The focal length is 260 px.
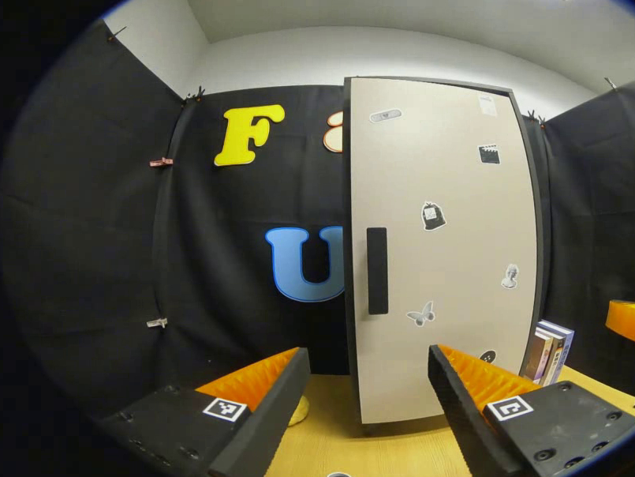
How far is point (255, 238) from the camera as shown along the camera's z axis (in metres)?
0.883

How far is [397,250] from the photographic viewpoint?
1.249 feet

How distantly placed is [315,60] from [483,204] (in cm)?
108.0

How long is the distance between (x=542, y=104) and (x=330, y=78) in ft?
3.597

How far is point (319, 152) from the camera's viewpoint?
0.875 meters

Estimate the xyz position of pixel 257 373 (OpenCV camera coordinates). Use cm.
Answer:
(-3.7, 8.3, 11.9)

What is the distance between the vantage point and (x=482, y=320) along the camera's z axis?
1.150 feet

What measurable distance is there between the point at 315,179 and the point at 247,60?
0.870 meters

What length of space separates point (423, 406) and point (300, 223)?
2.347 ft

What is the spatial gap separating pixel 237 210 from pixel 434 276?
2.396ft

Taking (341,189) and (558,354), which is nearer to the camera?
(558,354)

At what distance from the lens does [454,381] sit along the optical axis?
0.303 feet

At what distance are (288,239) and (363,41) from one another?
1144 millimetres

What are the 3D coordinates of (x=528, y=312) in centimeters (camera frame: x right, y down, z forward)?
(38.5, 16.7, 33.1)

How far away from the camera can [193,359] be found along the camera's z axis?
871mm

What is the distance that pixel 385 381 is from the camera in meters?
0.382

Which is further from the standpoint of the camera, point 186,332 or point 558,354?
point 186,332

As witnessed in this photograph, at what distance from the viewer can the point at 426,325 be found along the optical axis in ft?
1.212

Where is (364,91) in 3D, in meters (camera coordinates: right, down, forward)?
(0.077, -0.327, 0.411)

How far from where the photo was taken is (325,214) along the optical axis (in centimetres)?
86.0

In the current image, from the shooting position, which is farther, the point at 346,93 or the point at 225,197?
the point at 225,197
